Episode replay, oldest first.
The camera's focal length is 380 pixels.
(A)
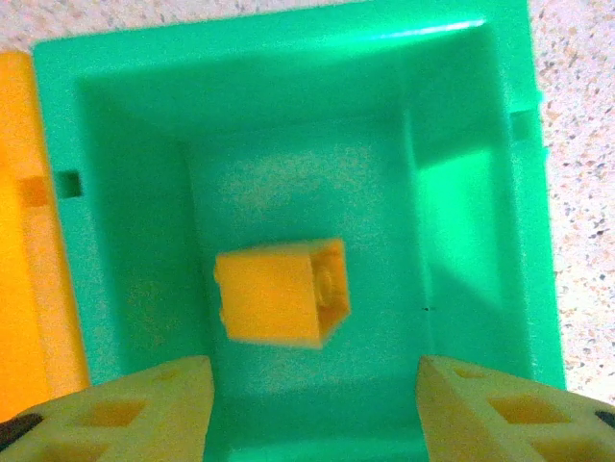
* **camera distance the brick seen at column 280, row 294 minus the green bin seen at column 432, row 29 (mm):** 29
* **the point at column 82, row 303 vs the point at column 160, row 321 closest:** point at column 82, row 303
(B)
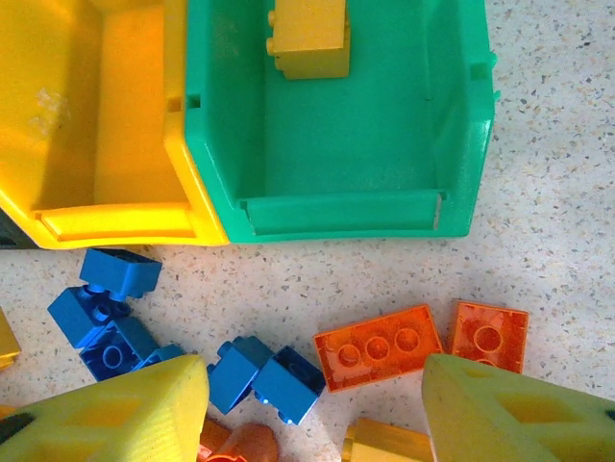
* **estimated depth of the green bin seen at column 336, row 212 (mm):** 180
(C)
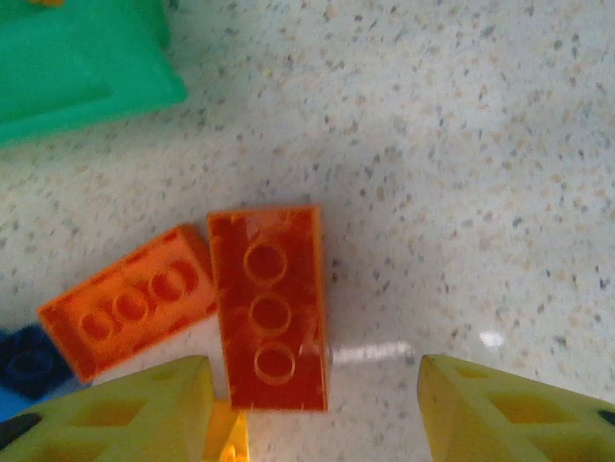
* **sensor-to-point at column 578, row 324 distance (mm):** 124
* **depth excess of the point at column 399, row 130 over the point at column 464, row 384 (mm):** 48
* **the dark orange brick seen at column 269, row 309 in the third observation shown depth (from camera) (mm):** 114
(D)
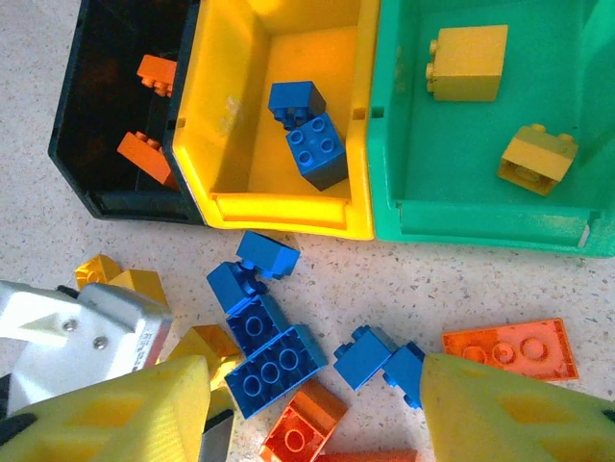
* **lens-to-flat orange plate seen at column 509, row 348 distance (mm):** 212
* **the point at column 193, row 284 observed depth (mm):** 306
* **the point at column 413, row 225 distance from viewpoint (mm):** 212
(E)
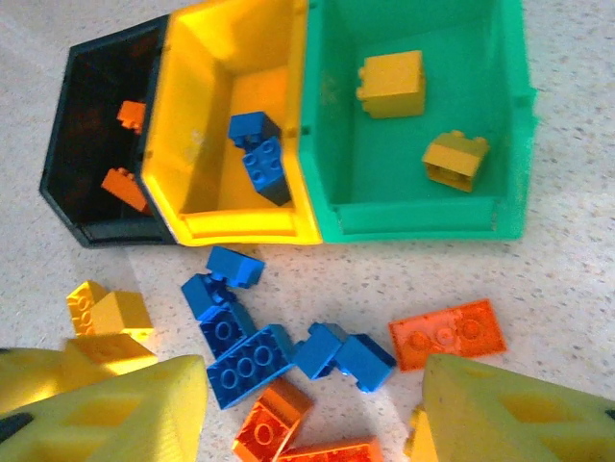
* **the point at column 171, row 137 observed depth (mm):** 283
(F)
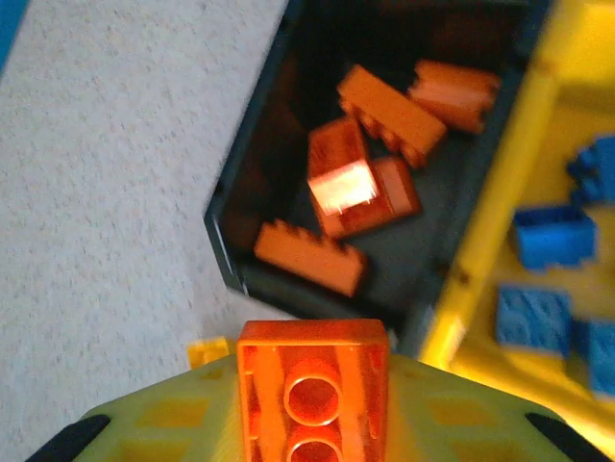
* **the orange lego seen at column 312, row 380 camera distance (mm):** 78
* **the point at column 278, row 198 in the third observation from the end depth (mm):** 238
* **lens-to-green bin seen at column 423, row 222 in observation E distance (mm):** 225
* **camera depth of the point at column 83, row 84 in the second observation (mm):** 245
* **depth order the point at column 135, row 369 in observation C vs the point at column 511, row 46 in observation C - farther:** point at column 135, row 369 in observation C
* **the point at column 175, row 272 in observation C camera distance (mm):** 125
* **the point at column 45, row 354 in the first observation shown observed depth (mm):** 95
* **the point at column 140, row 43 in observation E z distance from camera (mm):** 321
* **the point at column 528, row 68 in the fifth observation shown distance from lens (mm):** 182
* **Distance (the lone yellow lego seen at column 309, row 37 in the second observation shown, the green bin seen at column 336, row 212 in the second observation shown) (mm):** 96
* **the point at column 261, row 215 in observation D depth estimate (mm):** 251
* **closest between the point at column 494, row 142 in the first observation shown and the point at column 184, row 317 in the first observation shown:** point at column 494, row 142 in the first observation shown
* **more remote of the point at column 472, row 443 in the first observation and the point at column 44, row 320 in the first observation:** point at column 44, row 320 in the first observation
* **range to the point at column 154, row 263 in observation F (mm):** 295
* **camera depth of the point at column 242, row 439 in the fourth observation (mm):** 268
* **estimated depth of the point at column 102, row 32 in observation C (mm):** 81
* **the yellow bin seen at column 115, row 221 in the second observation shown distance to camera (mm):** 205
